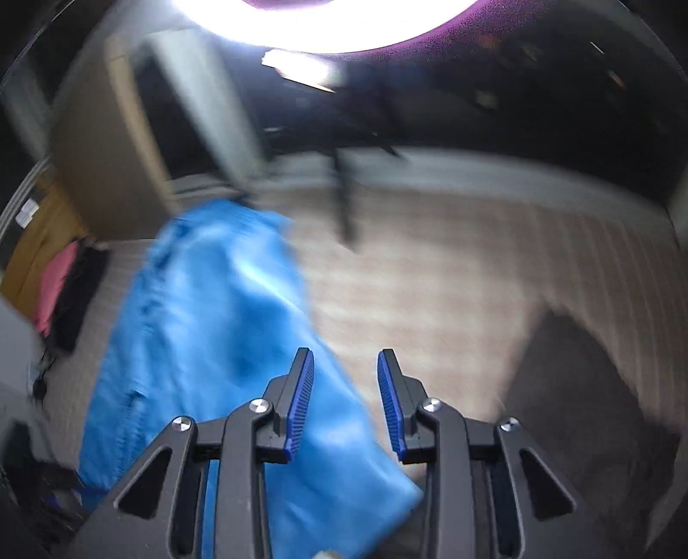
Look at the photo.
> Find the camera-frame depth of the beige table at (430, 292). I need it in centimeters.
25.7 cm
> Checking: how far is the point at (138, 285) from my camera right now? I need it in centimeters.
32.9 cm
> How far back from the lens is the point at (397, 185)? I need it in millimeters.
344 mm
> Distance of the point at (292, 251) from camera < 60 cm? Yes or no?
Yes
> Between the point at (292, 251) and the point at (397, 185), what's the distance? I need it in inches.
6.7 in
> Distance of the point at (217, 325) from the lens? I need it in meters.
0.257 m
